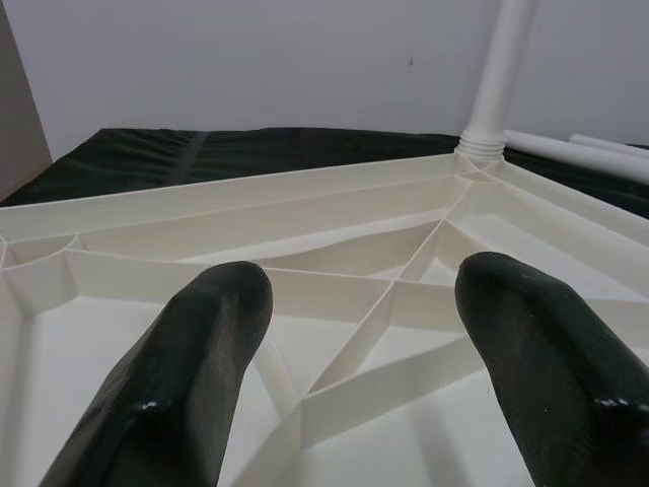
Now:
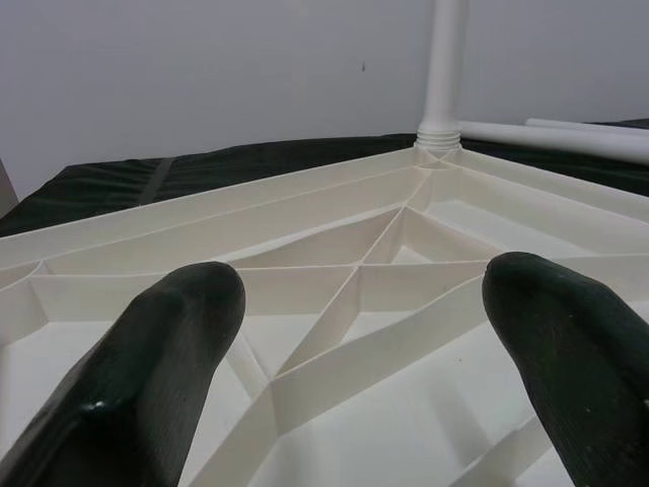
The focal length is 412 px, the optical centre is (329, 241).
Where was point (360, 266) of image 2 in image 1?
[396, 281]
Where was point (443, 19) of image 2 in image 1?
[506, 25]
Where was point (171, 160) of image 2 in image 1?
[205, 135]
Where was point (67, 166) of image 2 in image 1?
[101, 129]
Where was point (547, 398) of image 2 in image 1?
on the gripper
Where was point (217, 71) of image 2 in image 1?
[262, 49]
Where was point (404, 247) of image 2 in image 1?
[438, 261]
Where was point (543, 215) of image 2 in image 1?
[583, 244]
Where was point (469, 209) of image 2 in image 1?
[505, 227]
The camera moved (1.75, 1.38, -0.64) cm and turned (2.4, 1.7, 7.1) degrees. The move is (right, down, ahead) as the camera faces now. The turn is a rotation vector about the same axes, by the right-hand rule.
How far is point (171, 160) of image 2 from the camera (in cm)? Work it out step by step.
In image 1: (205, 135)
Lens distortion: small
Without the rotation = (205, 135) rotated by (-2.4, -1.7, -7.1) degrees = (182, 169)
Shift in x = 182 − 171 = 11 px
Pixels from centre = 182 − 329 = -147 px
Depth = (focal length × move right − pixels from centre × move ahead) / shift = (412 × 1.75 − (-147) × (-0.64)) / 11 = (721 − 94.08) / 11 = 626.92 / 11 = 57.0 cm
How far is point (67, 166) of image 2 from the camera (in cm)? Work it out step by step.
In image 1: (101, 129)
Lens distortion: small
Without the rotation = (101, 129) rotated by (-2.4, -1.7, -7.1) degrees = (76, 175)
Shift in x = 76 − 67 = 9 px, too small to triangulate
Estimated depth ≈ 55.6 cm
